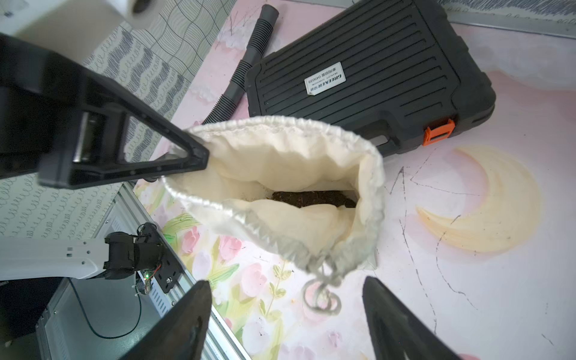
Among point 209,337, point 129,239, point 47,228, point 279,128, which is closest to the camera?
point 279,128

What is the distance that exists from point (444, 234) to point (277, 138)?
12.96 inches

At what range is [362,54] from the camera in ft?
1.14

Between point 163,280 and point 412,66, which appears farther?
point 163,280

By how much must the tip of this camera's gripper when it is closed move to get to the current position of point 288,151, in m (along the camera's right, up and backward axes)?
(0.001, 0.066, -0.038)

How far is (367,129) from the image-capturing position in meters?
0.34

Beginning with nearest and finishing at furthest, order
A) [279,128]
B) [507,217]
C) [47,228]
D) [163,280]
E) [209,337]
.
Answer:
[279,128] → [507,217] → [209,337] → [163,280] → [47,228]

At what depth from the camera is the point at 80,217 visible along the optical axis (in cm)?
64.8

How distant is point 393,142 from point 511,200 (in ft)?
0.58

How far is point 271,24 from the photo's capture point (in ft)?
1.72

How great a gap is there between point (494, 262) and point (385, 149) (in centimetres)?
20.7

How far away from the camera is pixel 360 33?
1.180ft

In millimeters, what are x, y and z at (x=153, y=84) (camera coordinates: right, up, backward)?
(-416, 267, -633)

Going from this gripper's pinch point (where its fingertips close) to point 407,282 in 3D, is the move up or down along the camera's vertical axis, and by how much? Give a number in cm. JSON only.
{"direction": "down", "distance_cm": 10.7}

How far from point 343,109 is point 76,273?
571 millimetres

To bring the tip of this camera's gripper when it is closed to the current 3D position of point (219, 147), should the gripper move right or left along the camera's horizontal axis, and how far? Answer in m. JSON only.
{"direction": "left", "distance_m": 0.051}

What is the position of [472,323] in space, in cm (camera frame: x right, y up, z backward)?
(25.9, -19.1, -27.8)

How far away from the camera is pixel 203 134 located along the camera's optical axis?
5.98 inches

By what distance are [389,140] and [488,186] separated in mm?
155

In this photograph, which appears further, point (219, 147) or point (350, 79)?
point (350, 79)

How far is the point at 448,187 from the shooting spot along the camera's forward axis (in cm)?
32.1

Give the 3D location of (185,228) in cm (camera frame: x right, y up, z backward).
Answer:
(-26.5, -13.1, -53.6)

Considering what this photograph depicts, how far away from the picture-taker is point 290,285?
15.41 inches

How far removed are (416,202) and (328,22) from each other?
0.35 metres

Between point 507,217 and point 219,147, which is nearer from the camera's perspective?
point 219,147

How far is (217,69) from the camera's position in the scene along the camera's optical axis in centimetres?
62.1

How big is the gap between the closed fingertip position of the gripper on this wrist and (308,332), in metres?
0.34
